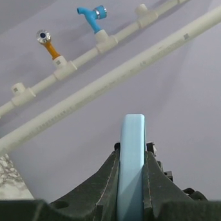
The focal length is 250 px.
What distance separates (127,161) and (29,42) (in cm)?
85.6

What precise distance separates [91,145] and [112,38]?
339mm

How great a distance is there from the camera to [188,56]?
0.804 m

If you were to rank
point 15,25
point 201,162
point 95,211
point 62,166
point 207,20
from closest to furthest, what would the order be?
point 95,211
point 207,20
point 201,162
point 62,166
point 15,25

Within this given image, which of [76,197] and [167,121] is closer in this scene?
[76,197]

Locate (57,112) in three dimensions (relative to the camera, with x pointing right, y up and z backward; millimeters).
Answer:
(-80, -4, -402)

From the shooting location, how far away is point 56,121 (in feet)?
1.342

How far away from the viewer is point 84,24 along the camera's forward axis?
0.865 metres

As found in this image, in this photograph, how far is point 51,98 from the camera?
0.853 metres

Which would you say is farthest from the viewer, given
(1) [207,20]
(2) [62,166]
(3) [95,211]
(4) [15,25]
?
(4) [15,25]

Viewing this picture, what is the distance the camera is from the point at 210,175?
76.1 centimetres

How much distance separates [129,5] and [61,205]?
86.4 cm

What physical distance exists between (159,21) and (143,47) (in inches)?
3.90

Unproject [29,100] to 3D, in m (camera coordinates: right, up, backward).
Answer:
(-0.241, 0.028, -0.798)

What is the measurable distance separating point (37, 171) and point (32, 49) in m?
0.402

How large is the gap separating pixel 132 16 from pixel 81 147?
1.501 ft

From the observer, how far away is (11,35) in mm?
902

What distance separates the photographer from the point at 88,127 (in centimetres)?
83.1

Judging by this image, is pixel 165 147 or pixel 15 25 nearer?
pixel 165 147

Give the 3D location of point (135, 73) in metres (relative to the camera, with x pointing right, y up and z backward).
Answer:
(0.040, 0.059, -0.406)

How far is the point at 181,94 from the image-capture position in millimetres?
797

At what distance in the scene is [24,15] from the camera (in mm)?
877

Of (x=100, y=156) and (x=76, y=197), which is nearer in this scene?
(x=76, y=197)
